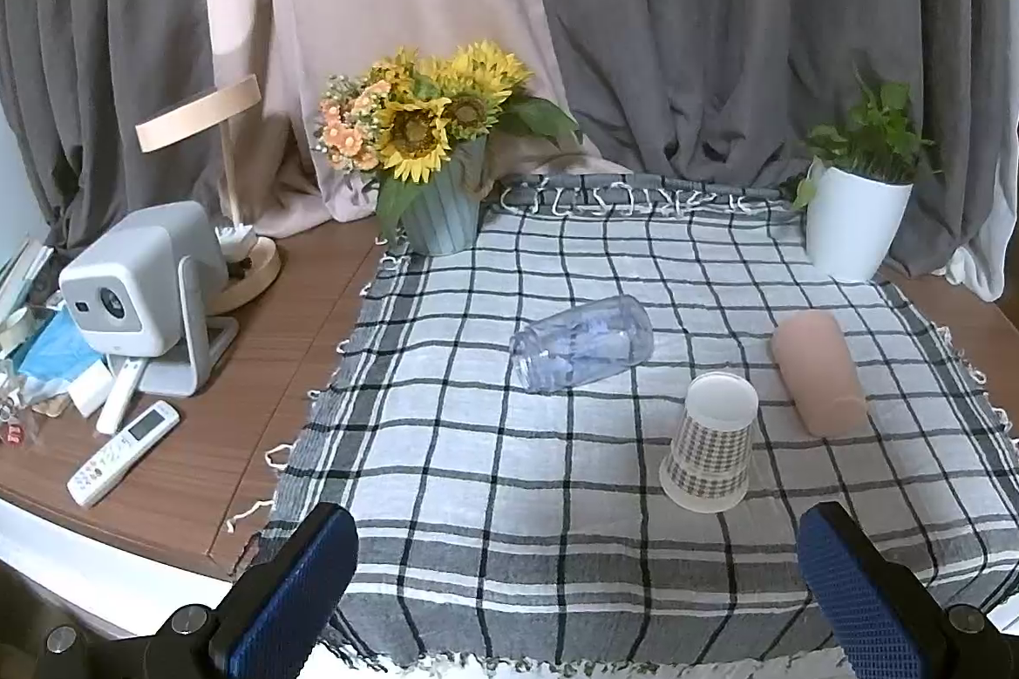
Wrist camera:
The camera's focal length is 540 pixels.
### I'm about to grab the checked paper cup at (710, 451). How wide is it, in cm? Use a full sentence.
Side to side, the width of the checked paper cup at (710, 451) is about 5.6 cm.

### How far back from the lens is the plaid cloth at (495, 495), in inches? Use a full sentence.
The estimated depth of the plaid cloth at (495, 495) from the camera is 15.7 in.

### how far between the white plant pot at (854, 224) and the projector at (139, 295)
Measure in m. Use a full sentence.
The estimated distance from the projector at (139, 295) to the white plant pot at (854, 224) is 0.786 m.

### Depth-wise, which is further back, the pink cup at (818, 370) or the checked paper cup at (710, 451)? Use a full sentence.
Checking the pink cup at (818, 370) against the checked paper cup at (710, 451), the farther from the camera turns out to be the pink cup.

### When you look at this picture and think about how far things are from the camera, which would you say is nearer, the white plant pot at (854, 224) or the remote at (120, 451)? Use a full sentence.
Between the white plant pot at (854, 224) and the remote at (120, 451), the one more in the foreground is the remote.

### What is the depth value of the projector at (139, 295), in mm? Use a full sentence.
Along the camera's viewing axis, the projector at (139, 295) is 377 mm out.

